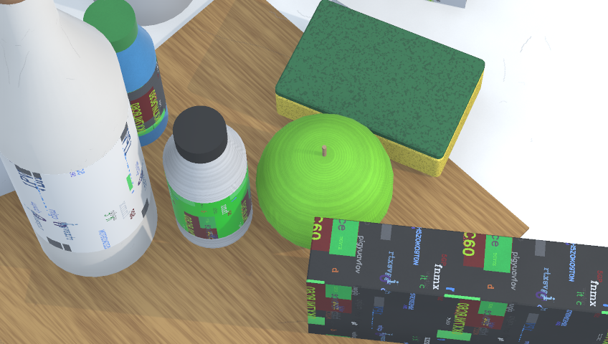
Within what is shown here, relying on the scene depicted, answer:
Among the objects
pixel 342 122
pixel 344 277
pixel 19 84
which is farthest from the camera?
pixel 342 122

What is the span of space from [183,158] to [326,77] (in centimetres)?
13.7

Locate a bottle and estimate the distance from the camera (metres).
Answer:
(208, 178), 0.871 metres

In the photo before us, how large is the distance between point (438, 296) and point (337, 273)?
0.187 ft

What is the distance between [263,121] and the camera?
0.99m

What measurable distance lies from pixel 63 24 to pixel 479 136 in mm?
332

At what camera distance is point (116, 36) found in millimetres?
874

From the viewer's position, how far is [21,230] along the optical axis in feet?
3.15

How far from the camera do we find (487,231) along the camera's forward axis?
0.95 meters

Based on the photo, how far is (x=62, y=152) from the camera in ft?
2.58

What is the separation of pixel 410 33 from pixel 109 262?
9.39 inches

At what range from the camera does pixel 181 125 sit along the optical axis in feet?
2.81

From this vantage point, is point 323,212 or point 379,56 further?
point 379,56

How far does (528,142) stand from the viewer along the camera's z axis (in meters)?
0.98

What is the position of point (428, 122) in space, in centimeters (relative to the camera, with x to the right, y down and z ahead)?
(7.7, -3.0, 94.8)

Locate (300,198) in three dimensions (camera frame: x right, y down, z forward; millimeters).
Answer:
(-2, 15, 890)

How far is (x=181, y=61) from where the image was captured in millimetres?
1007

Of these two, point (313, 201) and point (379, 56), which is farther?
point (379, 56)
